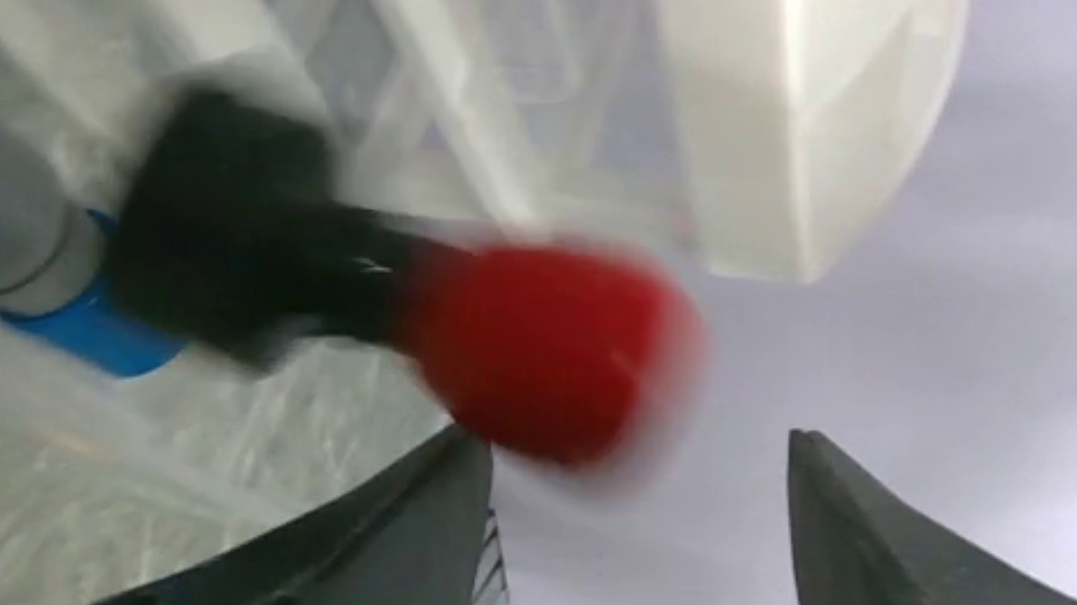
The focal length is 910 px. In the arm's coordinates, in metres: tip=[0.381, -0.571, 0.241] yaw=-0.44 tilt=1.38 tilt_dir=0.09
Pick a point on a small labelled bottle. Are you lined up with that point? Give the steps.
Small labelled bottle: pixel (17, 247)
Going straight down, the gripper lands: left of the picture
Offset right in the picture ≈ -0.005 m (measured in the arm's xy plane; from this camera angle, the point appears right of the landing spot)
Offset up in the picture ≈ 0.027 m
Picture right, in the arm's axes = (cos(yaw), sin(yaw)) = (cos(-0.44), sin(-0.44)) = (0.905, -0.426)
Picture up, in the arm's axes = (-sin(yaw), cos(yaw)) = (0.426, 0.905)
Move = offset right × picture right + offset up × picture up = -0.005 × (0.905, -0.426) + 0.027 × (0.426, 0.905) = (0.007, 0.027) m
Target = tip + move = (0.381, -0.571) + (0.007, 0.027) = (0.388, -0.544) m
Distance to move = √(0.007² + 0.027²) = 0.028 m
Lined up (within 0.02 m)? 0.028 ≥ 0.02, so no
